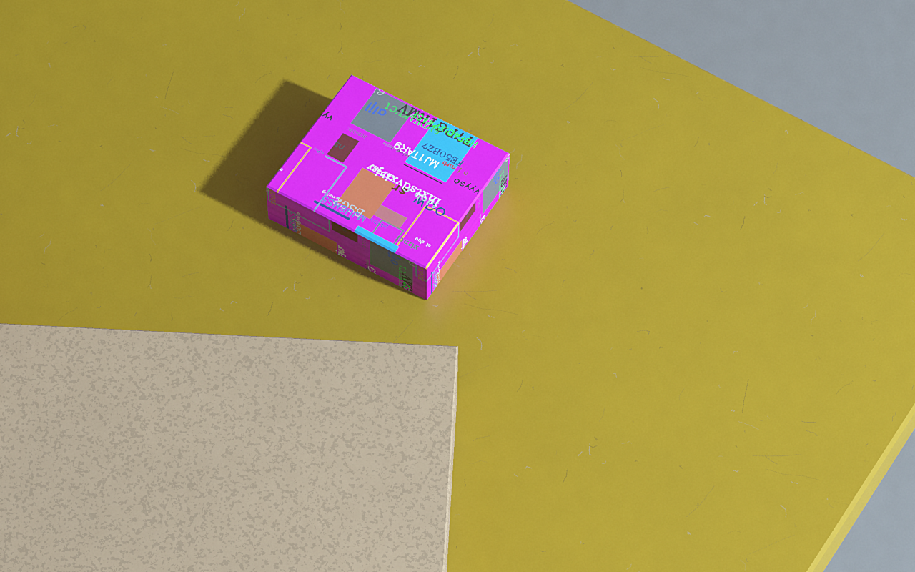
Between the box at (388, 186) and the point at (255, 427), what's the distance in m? About 0.15 m
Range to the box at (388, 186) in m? About 1.42 m
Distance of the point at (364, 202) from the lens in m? About 1.41 m
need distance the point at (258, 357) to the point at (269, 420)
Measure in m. About 0.03 m
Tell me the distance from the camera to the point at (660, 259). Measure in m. About 1.43 m
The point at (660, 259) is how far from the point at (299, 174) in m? About 0.17 m
